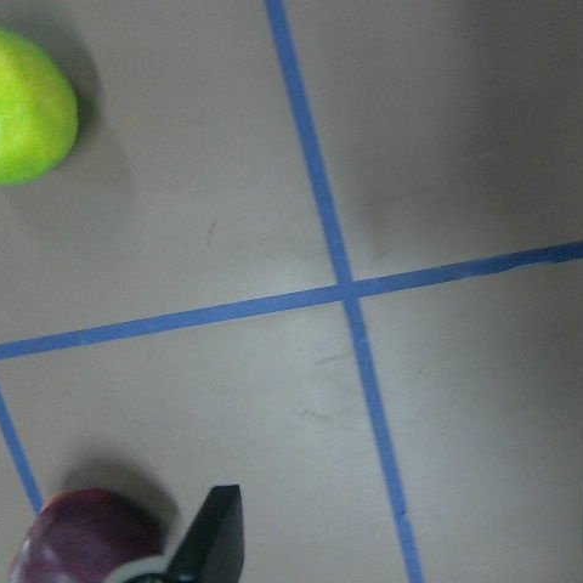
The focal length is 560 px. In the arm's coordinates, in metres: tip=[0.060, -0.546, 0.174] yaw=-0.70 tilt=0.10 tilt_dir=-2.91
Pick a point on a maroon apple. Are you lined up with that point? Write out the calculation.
Maroon apple: pixel (85, 539)
Going straight down, the gripper lands at: (406, 333)
Offset right in the picture ≈ -0.186 m
Offset up in the picture ≈ -0.110 m
Picture right, in the arm's axes = (cos(yaw), sin(yaw)) = (cos(-0.70), sin(-0.70)) = (0.765, -0.644)
Picture up, in the arm's axes = (-sin(yaw), cos(yaw)) = (0.644, 0.765)
Move = offset right × picture right + offset up × picture up = -0.186 × (0.765, -0.644) + (-0.110) × (0.644, 0.765) = (-0.213, 0.036) m
Goal = tip + move = (0.060, -0.546) + (-0.213, 0.036) = (-0.153, -0.510) m
Distance to move = √((-0.213)² + 0.036²) = 0.216 m
Lined up (within 0.02 m)? 0.216 ≥ 0.02, so no
